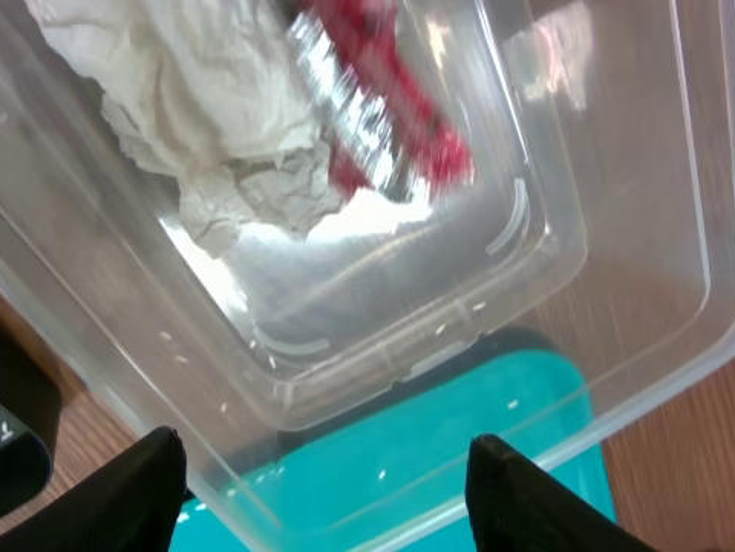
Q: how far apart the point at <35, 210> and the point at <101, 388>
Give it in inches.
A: 3.6
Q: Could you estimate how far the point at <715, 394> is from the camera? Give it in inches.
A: 14.0
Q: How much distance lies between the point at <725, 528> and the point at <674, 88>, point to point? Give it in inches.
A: 14.7
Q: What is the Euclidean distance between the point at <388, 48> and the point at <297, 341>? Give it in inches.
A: 5.7
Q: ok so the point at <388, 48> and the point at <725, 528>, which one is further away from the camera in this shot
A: point at <725, 528>
